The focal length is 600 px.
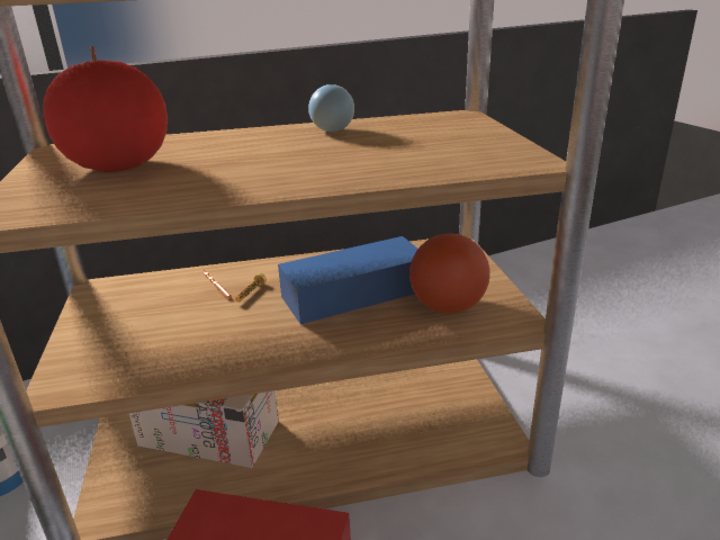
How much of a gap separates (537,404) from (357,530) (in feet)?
0.602

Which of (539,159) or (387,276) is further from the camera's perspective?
(387,276)

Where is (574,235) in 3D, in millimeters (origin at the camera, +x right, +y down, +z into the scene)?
(153, -25, 428)

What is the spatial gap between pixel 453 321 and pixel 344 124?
0.628 feet

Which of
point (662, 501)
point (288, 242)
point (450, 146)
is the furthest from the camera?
point (288, 242)

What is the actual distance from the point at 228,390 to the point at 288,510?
0.096 metres

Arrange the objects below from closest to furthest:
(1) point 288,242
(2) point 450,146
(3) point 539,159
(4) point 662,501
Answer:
(3) point 539,159, (2) point 450,146, (4) point 662,501, (1) point 288,242

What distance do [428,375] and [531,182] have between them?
0.298m

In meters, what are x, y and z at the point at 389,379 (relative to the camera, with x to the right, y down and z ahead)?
(0.032, 0.118, 0.646)

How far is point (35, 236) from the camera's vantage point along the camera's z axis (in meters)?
0.360

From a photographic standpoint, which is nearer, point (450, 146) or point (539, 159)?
point (539, 159)

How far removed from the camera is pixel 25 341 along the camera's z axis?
807mm

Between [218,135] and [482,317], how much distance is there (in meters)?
0.278

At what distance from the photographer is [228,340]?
0.484 meters

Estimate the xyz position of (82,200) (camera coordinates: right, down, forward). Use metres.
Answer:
(-0.183, -0.046, 0.395)

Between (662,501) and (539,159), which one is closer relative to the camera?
(539,159)

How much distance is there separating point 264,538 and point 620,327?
1.720ft

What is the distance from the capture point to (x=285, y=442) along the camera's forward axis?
0.567 metres

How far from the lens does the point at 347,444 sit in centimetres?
56.2

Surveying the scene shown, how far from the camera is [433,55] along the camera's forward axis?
0.901 metres

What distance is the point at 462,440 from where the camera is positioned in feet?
1.846

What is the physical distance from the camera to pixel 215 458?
21.53 inches

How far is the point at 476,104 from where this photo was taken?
57.5cm
